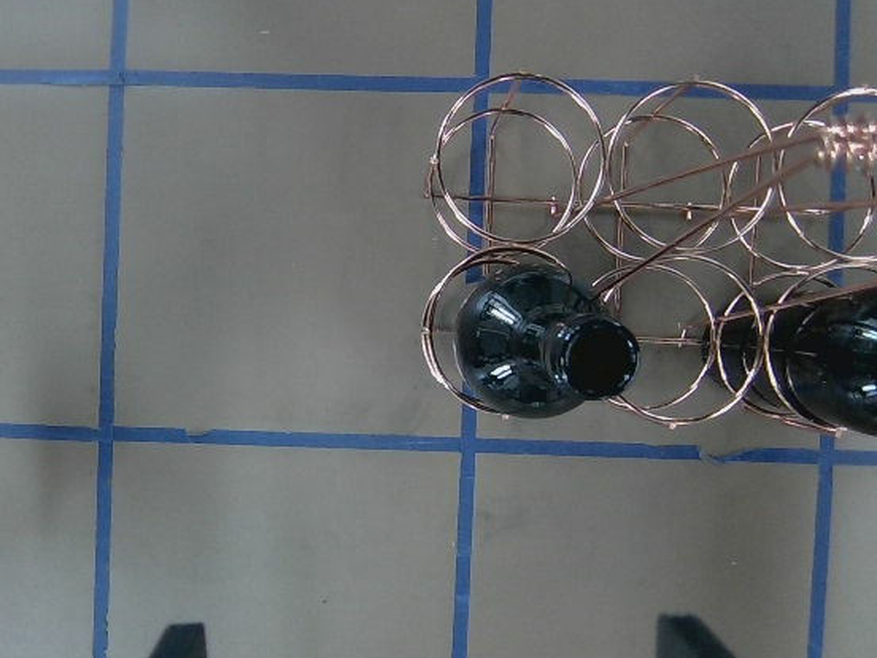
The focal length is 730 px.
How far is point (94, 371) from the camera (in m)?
0.494
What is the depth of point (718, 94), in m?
0.479
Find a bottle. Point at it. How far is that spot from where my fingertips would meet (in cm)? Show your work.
Where the fingertips would meet: at (427, 635), depth ≈ 16.0 cm
Bottle: at (544, 348), depth ≈ 25.6 cm
Ahead = object depth - fingertip depth = 25.6 - 16.0 = 9.6 cm
Right of the fingertips ≈ 4.7 cm
Down from the fingertips ≈ -6.4 cm
Distance = √(ahead² + right² + down²) = √(9.6² + 4.7² + (-6.4)²) = 12.5 cm
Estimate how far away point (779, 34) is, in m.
0.477
